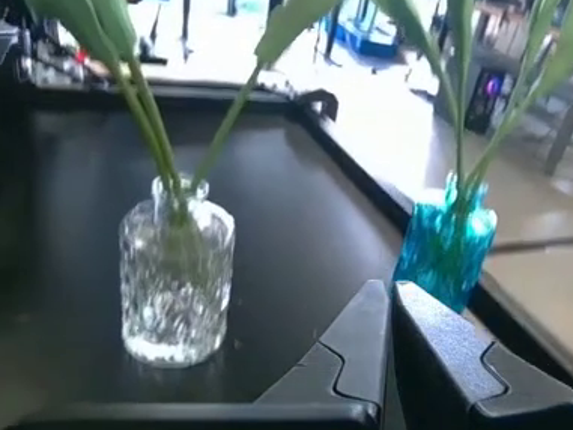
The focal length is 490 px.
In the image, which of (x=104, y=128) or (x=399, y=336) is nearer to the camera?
(x=399, y=336)

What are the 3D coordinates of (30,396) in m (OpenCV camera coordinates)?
(-0.135, 0.097, 0.278)

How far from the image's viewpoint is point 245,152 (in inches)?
23.27

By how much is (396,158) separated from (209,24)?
223.1cm

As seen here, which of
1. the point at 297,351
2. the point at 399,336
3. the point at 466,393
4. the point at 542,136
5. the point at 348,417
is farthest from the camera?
the point at 542,136

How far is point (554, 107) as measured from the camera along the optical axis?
3.118 meters

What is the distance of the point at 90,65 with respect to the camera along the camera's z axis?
2.249ft

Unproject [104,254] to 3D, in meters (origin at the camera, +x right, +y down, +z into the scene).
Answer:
(-0.136, 0.030, 0.390)

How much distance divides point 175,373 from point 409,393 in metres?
0.241

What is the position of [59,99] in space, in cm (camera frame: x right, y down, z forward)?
(-27.1, -13.9, 63.1)

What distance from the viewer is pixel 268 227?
17.93 inches

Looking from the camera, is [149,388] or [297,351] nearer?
[149,388]

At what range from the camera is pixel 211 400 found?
0.287 meters

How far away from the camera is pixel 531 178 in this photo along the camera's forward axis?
2825mm

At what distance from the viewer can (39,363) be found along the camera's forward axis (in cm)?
29.7

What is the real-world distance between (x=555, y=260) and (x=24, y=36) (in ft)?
6.942

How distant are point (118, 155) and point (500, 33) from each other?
349.1 cm

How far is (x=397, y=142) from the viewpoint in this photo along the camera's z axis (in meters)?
3.021

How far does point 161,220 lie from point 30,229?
17.9 centimetres

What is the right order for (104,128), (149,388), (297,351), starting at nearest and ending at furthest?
(149,388), (297,351), (104,128)

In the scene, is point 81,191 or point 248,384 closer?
point 248,384

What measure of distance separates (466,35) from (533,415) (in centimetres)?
26.7

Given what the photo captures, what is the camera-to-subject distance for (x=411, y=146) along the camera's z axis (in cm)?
298.0
